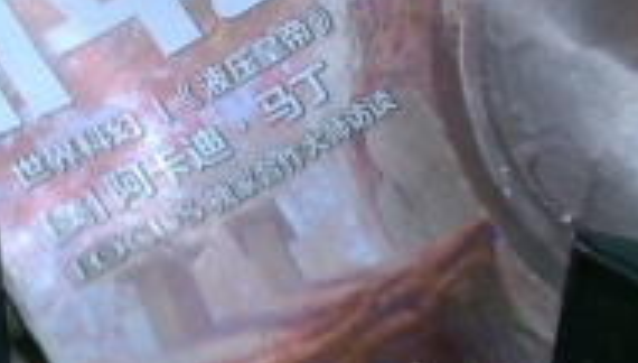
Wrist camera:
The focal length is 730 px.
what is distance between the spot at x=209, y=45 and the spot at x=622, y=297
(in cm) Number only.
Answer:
7.1
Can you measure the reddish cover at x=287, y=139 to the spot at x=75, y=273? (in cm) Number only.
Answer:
3.9
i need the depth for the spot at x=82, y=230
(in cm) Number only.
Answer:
10.0
